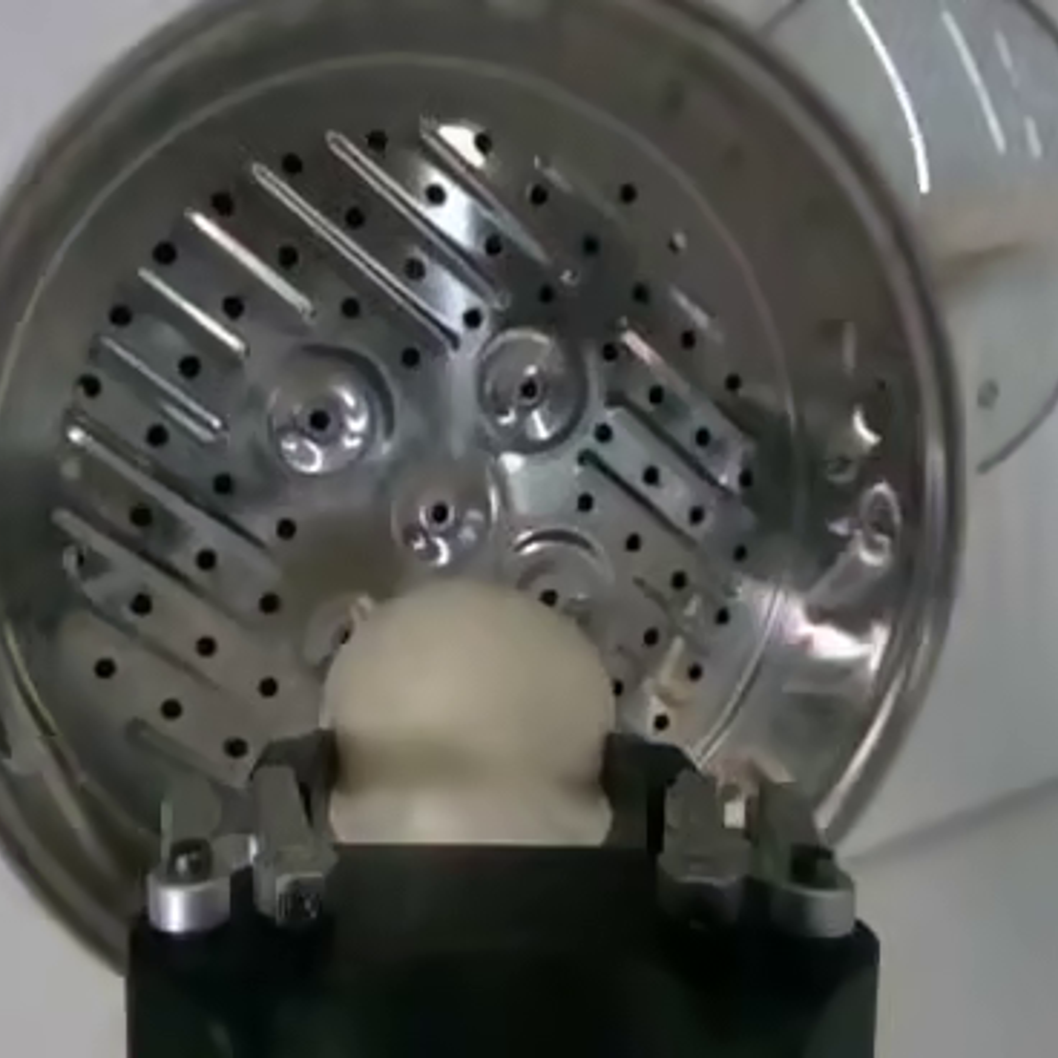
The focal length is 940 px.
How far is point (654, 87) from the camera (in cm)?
28.2
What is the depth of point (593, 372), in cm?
32.7
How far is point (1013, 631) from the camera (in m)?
0.590
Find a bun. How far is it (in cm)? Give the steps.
Pixel: (464, 714)
Edge pixels: (323, 711), (613, 711)
Size in pixels = 613 - 323 = 290 px
Actual size: about 7.3 cm
Depth = focal length * actual size / size in pixels = 940 * 7.3 / 290 = 23.7 cm
